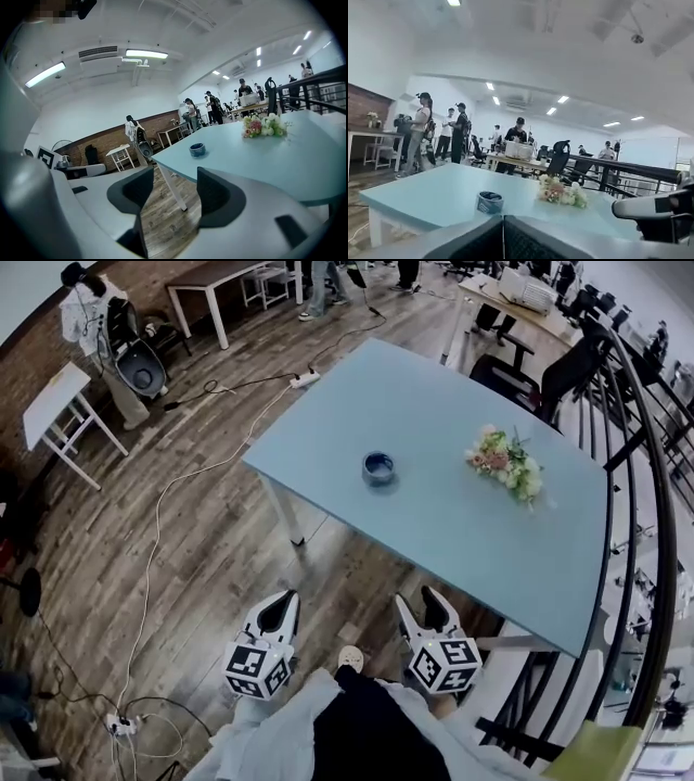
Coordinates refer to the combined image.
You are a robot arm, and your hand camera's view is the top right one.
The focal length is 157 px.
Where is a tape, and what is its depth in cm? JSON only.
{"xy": [491, 204], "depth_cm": 45.5}
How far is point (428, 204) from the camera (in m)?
0.431
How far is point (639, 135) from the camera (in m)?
4.388
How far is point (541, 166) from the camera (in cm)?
240.0
